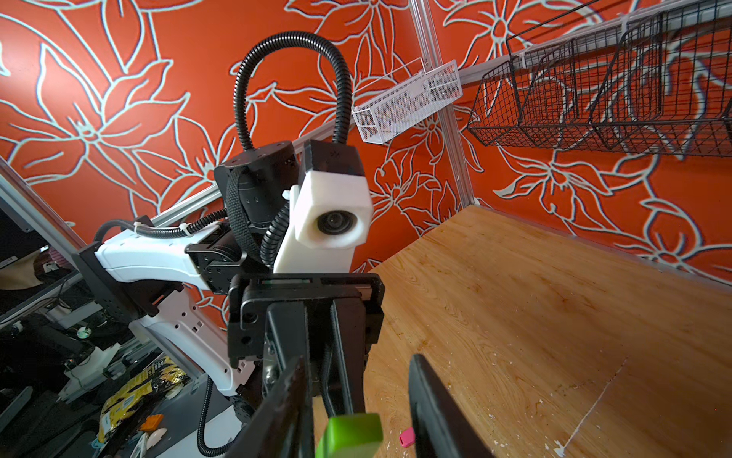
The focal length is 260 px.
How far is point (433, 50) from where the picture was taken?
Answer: 28.6 inches
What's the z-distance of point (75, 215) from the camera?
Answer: 23.3 inches
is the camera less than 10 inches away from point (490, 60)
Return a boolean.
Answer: False
